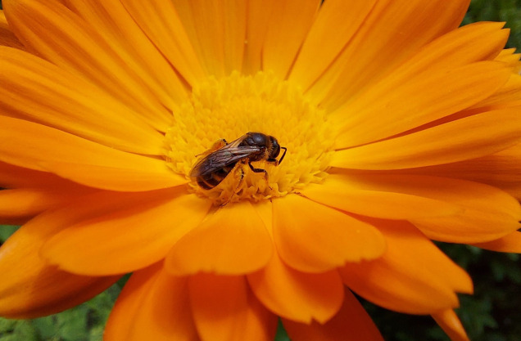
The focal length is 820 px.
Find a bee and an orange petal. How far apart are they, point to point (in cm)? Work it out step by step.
Bee: at (236, 158), depth ≈ 7.9 cm
Orange petal: at (464, 195), depth ≈ 7.2 cm
Difference across the image ≈ 2.1 cm
Depth difference = 7.9 − 7.2 = 0.7 cm
Distance = √(difference across the image² + depth difference²) = √(2.1² + 0.7²) = 2.2 cm
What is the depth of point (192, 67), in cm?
9.4
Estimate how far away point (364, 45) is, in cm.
8.9
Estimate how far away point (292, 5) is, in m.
0.09
